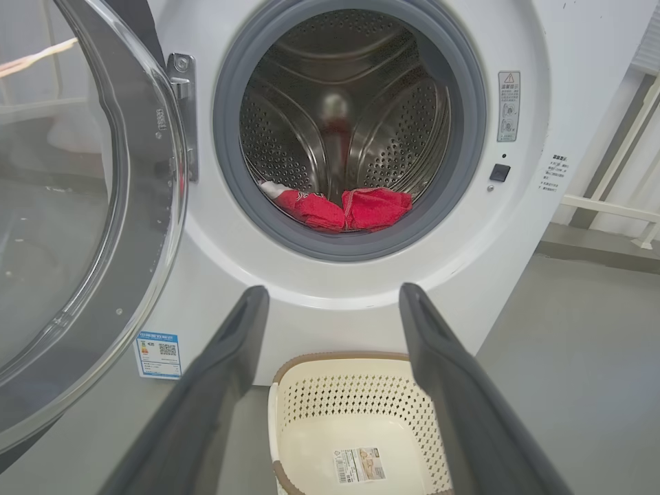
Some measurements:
[INFO] camera range gap pixel (332, 84) over pixel (288, 234): 9.5 in
[INFO] range offset pixel (289, 281) behind pixel (582, 65): 5.5 in
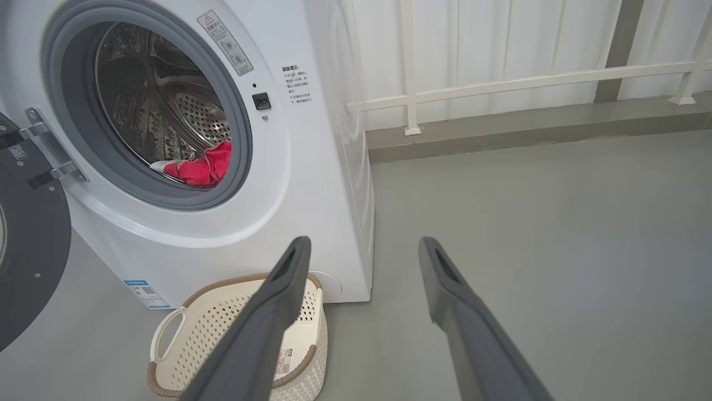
[INFO] camera range gap pixel (494, 205) over pixel (189, 220): 13.2 in
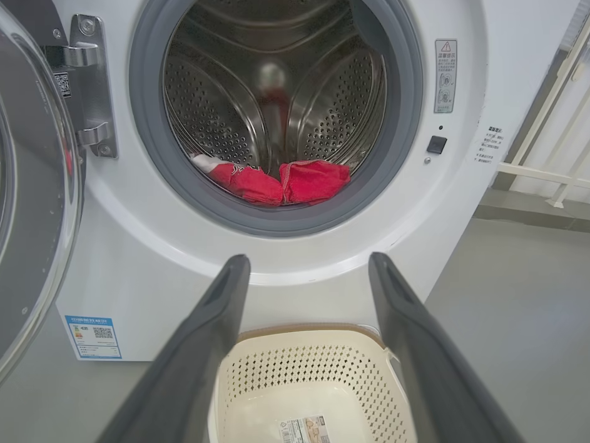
[INFO] camera range gap pixel (586, 297) over pixel (93, 381): 19.1 in
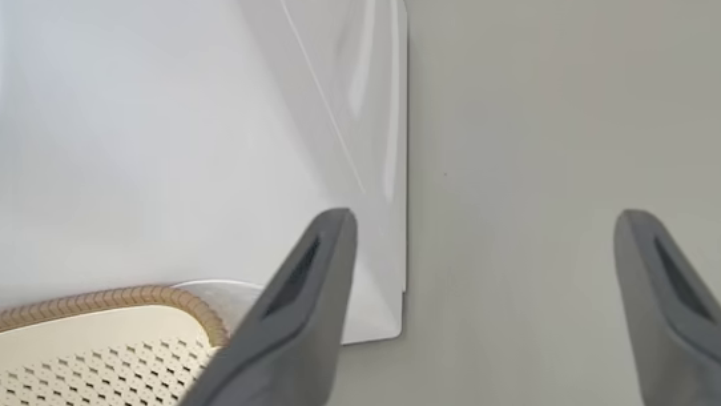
[INFO] camera range gap pixel (538, 76) over pixel (212, 177): 12.5 in
